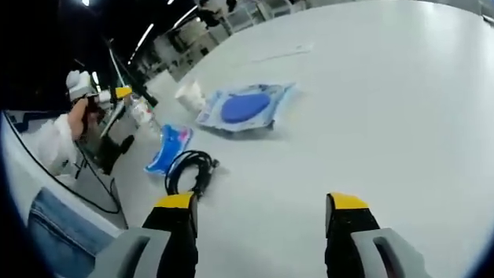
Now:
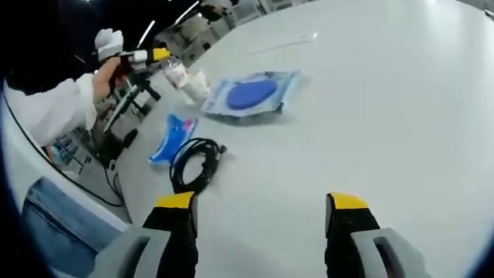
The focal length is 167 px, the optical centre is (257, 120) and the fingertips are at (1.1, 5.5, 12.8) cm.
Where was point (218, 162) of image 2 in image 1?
[211, 176]
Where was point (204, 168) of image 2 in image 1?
[197, 181]
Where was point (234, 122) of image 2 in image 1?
[228, 136]
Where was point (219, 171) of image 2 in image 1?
[213, 184]
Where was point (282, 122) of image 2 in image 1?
[275, 136]
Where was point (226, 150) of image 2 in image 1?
[218, 164]
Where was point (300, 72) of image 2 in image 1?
[294, 85]
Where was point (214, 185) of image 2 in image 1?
[208, 197]
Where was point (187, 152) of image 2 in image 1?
[182, 163]
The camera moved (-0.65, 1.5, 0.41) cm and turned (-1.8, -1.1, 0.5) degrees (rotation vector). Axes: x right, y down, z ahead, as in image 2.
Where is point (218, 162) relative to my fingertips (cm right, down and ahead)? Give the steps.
Same point in image 1: (211, 176)
Lens distortion: small
Corrected for the turn = (211, 176) rotated by (1.8, 1.1, -0.5) degrees = (215, 170)
Shift in y = 170 - 162 = 8 px, too small to triangulate
Depth: about 24.2 cm
Right of the camera: about -5.8 cm
Down from the camera: about 6.4 cm
Offset = (right, down, depth) - fingertips = (-5.8, 6.4, 24.2) - (1.1, 5.5, 12.8) = (-6.9, 0.9, 11.4) cm
Is that point where the fingertips would close? no
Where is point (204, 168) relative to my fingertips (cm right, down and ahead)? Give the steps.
Same point in image 1: (197, 181)
Lens distortion: small
Corrected for the turn = (197, 181) rotated by (1.8, 1.1, -0.5) degrees = (202, 175)
Shift in y = 175 - 168 = 7 px, too small to triangulate
Depth: about 22.2 cm
Right of the camera: about -7.5 cm
Down from the camera: about 6.9 cm
Offset = (right, down, depth) - fingertips = (-7.5, 6.9, 22.2) - (1.1, 5.5, 12.8) = (-8.6, 1.4, 9.4) cm
Is that point where the fingertips would close? no
